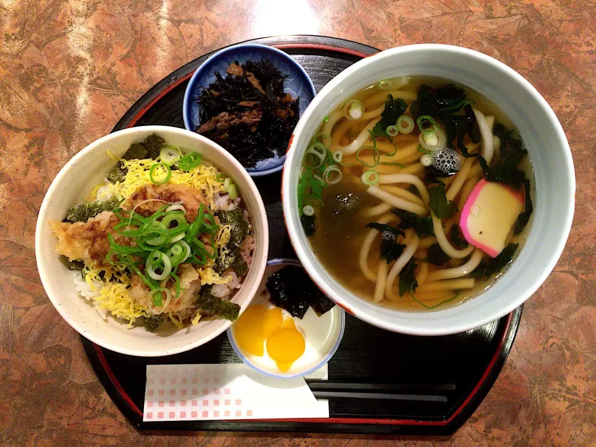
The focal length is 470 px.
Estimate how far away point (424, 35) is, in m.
0.467
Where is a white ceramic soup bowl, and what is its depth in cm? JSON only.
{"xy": [540, 154], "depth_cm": 31.2}
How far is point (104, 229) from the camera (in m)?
0.336
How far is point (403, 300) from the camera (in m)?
0.338
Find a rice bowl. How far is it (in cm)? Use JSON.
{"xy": [144, 208], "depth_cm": 33.2}
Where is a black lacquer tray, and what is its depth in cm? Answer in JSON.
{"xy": [361, 343], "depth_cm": 40.1}
